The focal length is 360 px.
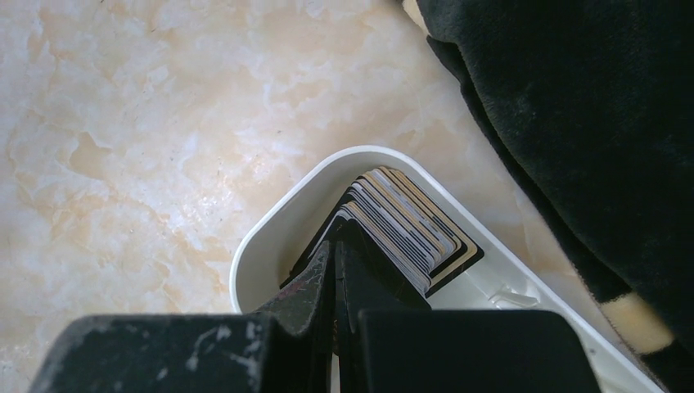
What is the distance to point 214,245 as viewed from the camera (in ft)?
0.783

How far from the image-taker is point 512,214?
225 millimetres

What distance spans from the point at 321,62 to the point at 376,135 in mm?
70

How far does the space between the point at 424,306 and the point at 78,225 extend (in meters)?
0.246

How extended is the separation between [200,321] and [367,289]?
0.063 meters

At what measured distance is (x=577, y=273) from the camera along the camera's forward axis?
213 millimetres

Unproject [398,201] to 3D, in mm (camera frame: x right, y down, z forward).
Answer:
(24, 1, 167)

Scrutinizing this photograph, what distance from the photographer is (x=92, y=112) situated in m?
0.267

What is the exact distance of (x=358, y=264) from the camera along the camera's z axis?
0.114 metres

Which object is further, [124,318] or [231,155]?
[231,155]

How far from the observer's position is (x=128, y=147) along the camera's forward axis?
10.18 inches

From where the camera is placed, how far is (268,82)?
0.259m

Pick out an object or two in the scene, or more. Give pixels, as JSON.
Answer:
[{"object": "thin dark card", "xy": [370, 264]}]

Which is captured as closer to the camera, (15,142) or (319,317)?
(319,317)

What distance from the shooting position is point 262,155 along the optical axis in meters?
0.248

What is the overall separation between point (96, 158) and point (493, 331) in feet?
0.999

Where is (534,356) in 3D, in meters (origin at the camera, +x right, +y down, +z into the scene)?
(0.017, 0.014, 0.031)

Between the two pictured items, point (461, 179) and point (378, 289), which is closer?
point (378, 289)
